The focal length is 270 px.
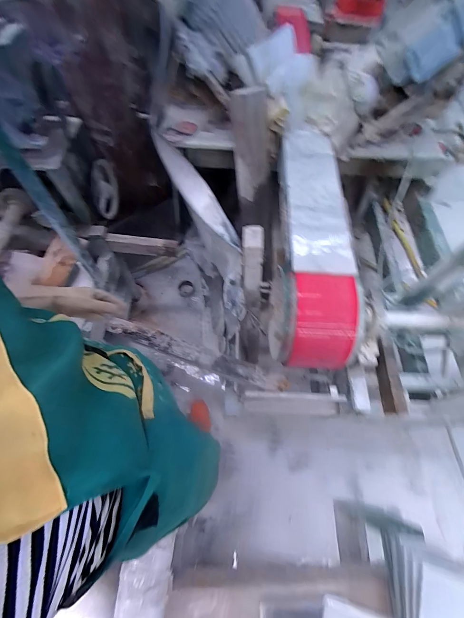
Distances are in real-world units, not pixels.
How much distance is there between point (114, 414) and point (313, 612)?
50.1cm

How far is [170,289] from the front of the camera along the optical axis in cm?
144.4

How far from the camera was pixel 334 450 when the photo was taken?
3.615 feet

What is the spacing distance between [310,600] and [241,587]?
0.381ft

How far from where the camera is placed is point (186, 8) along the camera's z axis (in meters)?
0.71

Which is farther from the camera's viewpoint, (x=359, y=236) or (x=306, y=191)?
(x=359, y=236)

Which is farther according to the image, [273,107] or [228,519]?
[228,519]

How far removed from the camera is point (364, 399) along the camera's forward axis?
0.77 meters

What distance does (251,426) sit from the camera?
119.7cm

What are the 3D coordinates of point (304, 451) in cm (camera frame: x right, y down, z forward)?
(30.0, 58.8, 110.8)

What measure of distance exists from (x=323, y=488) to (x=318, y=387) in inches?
16.75

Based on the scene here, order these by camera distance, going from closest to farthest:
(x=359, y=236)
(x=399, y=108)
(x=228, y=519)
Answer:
(x=399, y=108), (x=228, y=519), (x=359, y=236)

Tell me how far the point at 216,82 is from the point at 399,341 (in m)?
1.06

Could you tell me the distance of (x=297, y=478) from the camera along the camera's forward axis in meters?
1.06

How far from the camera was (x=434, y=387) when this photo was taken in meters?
0.89

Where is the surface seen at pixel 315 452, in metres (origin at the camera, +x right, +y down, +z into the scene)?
(0.343, 0.587, 1.100)

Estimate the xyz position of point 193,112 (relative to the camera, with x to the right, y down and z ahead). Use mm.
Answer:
(-139, -716, 982)

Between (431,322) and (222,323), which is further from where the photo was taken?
(222,323)

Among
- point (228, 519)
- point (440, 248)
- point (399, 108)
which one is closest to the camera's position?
point (399, 108)

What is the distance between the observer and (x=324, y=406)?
883 millimetres

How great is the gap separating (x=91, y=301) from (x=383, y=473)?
4.095 ft

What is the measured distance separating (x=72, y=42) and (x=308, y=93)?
79.8cm

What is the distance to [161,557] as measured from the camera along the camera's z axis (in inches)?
16.48
